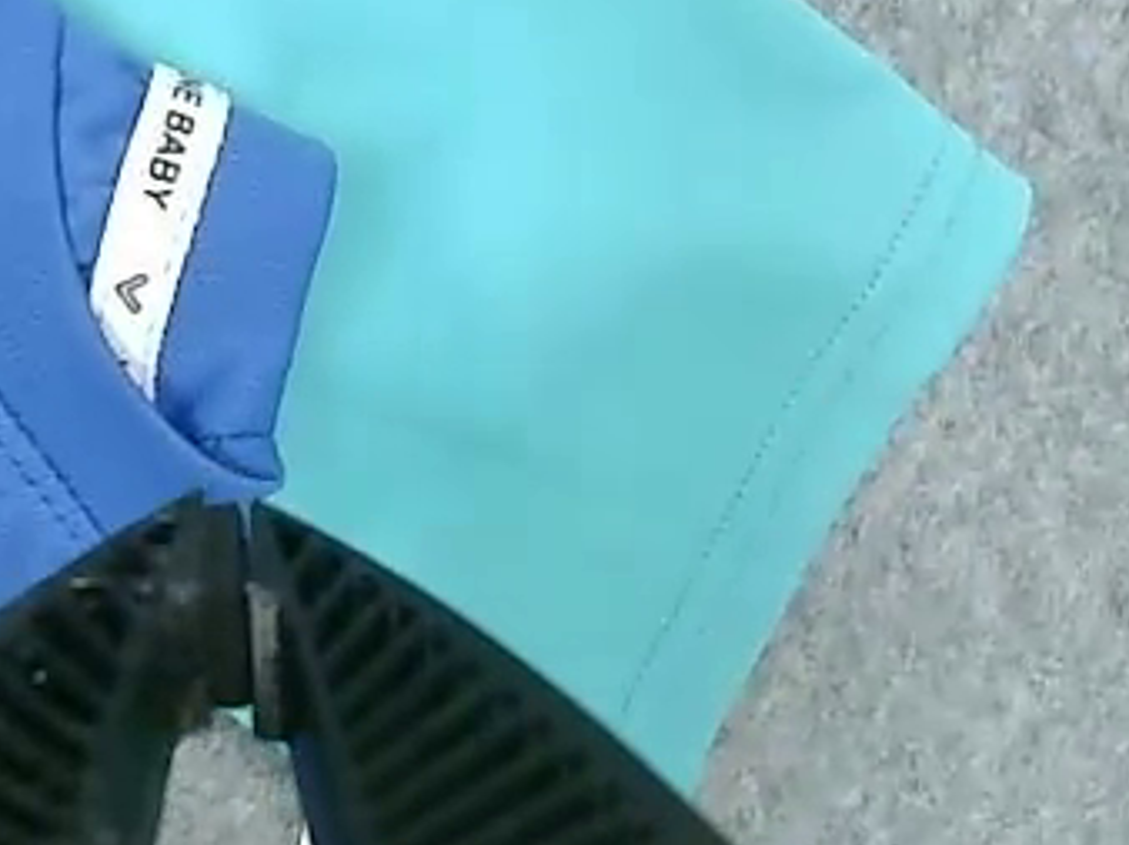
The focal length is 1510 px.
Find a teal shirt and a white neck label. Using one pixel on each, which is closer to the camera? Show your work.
Teal shirt: pixel (536, 232), depth ~ 23.7 cm
White neck label: pixel (151, 215), depth ~ 18.7 cm
Comparison: 18.7 < 23.7
Closer to the camera: white neck label
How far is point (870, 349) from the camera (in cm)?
24.9
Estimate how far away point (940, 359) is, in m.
0.25
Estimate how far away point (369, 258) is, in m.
0.23
